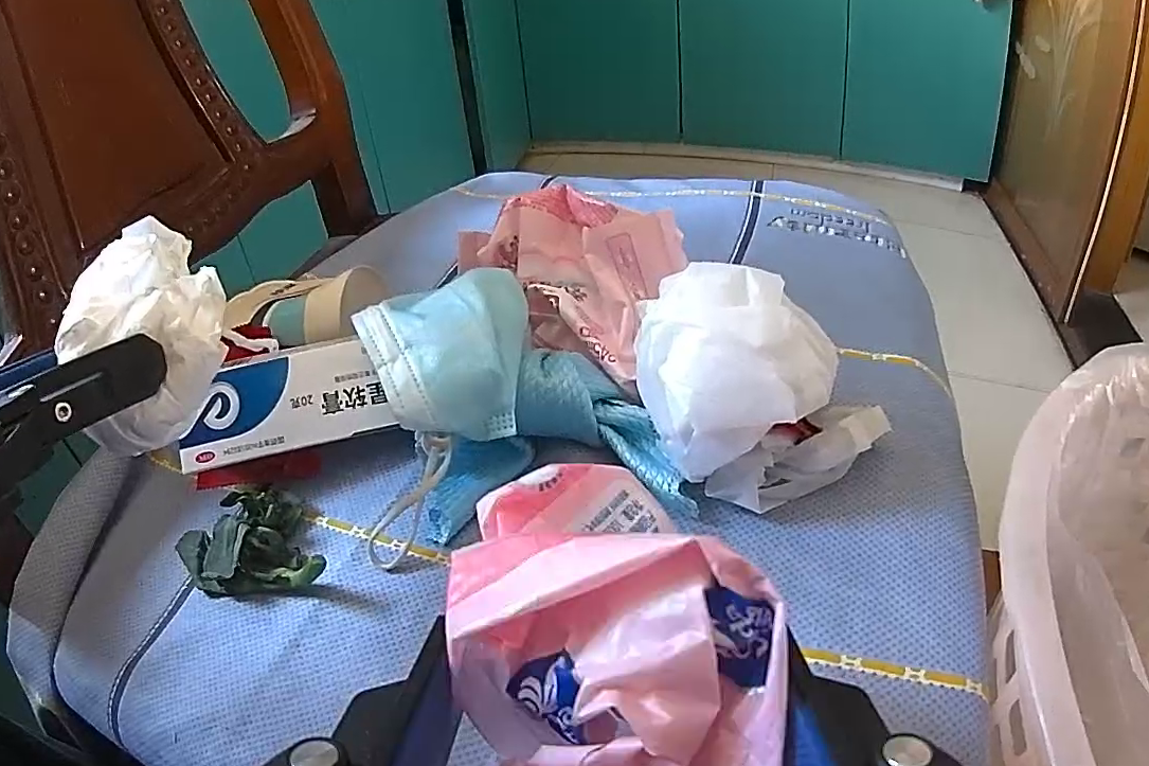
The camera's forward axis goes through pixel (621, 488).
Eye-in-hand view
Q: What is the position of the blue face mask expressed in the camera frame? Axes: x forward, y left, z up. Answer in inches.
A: 8.4, 2.3, 1.6
